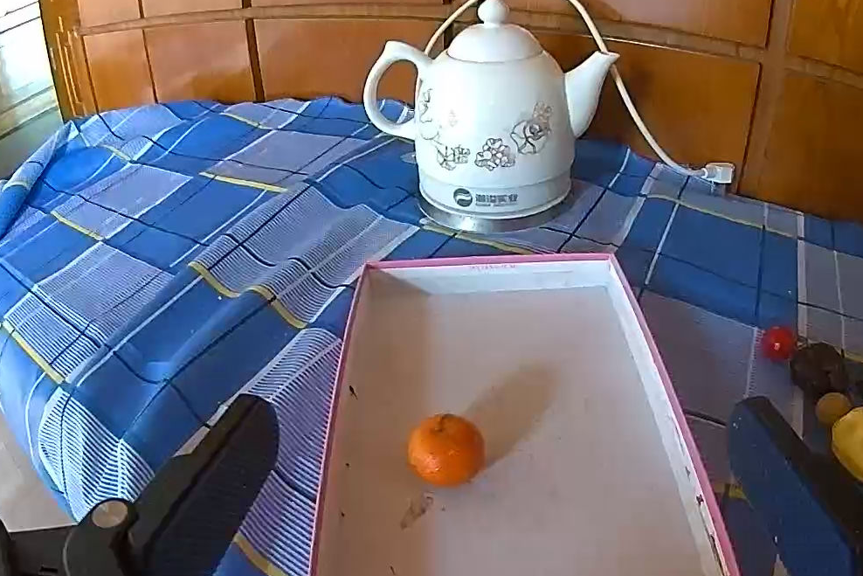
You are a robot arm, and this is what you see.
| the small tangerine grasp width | 40 mm |
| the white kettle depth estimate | 430 mm |
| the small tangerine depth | 246 mm |
